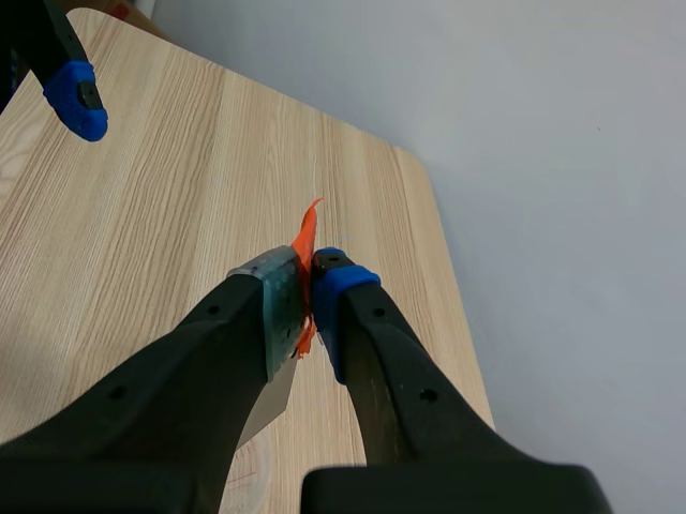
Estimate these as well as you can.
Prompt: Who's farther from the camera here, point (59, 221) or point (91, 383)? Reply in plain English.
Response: Point (59, 221) is further.

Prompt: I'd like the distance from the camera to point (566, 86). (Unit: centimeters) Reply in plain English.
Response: It's roughly 63.7 centimeters from the lens.

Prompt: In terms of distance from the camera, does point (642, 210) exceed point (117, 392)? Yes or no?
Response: yes

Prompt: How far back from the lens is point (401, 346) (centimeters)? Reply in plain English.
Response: Roughly 7.7 centimeters.

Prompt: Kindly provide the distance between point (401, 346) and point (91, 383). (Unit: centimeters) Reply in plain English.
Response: I'd say 33.8 centimeters.

